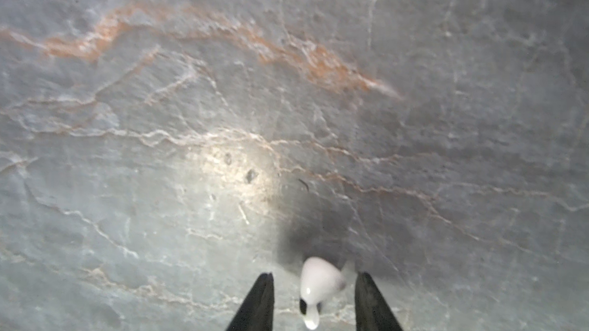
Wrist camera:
Along the hand's own axes, what displacement gets it to the white earbud at (323, 281)? [millimetres] No need to be exact.

right: 4 / up: 2 / forward: 2

